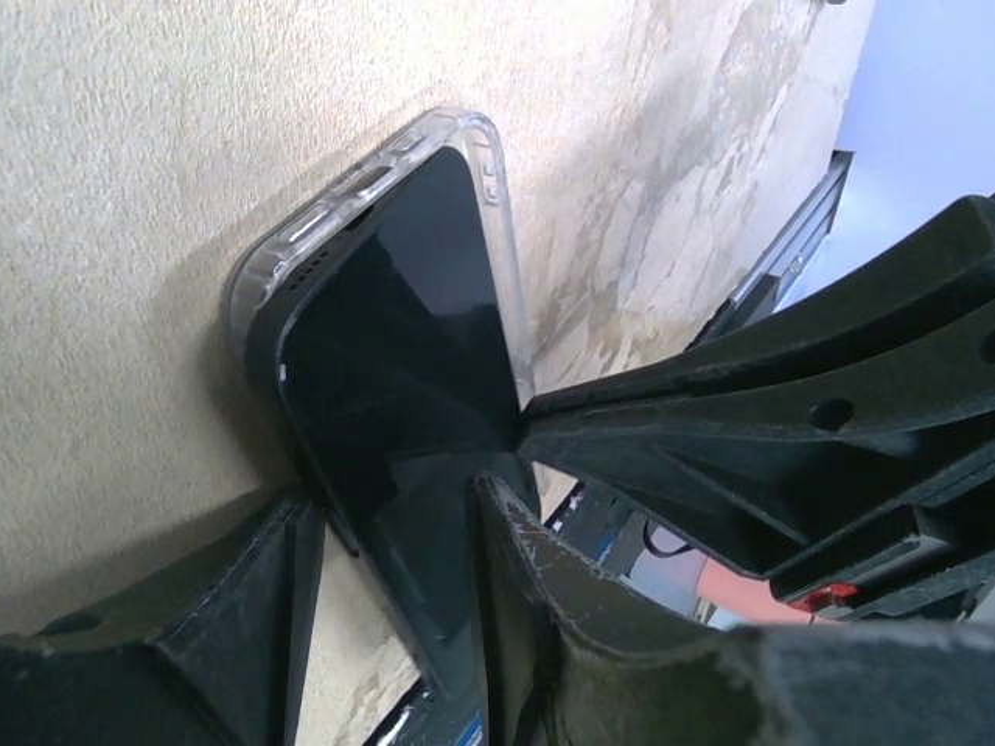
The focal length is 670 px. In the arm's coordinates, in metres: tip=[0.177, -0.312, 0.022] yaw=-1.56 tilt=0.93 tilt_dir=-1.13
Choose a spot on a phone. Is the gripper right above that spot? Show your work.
Phone: pixel (378, 322)
Spot straight below the gripper: (384, 485)
Offset right in the image ≈ 0.000 m
Offset up in the image ≈ 0.038 m
Image right, in the arm's axes = (cos(yaw), sin(yaw)) = (cos(-1.56), sin(-1.56)) = (0.011, -1.000)
Image up, in the arm's axes = (-sin(yaw), cos(yaw)) = (1.000, 0.011)
Move = offset right × image right + offset up × image up = 0.000 × (0.011, -1.000) + 0.038 × (1.000, 0.011) = (0.038, 0.000) m
Target = tip + move = (0.177, -0.312) + (0.038, 0.000) = (0.215, -0.312) m
Length of the move = √(0.038² + 0.000²) = 0.038 m
Lined up (within 0.02 m)? 0.038 ≥ 0.02, so no
